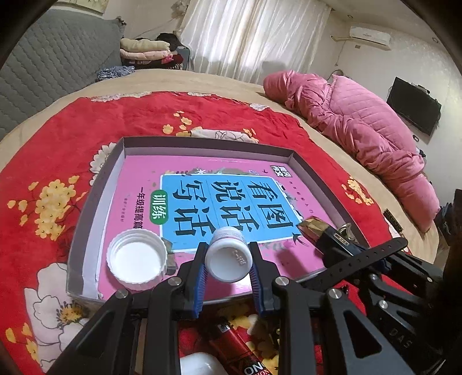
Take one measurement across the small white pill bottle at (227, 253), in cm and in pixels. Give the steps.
Physical size: about 2.6 cm
Endpoints: (208, 246), (252, 264)
Apparent size = sqrt((252 - 208)^2 + (264 - 246)^2) = 48 px
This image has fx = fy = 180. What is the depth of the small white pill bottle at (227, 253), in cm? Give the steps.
Distance = focal length * physical size / apparent size = 180 * 2.6 / 48 = 9.8 cm
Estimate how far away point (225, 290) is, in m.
0.134
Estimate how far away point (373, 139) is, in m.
0.526
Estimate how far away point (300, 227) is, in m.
0.155
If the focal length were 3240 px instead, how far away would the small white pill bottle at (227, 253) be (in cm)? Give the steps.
Distance = focal length * physical size / apparent size = 3240 * 2.6 / 48 = 175.5 cm
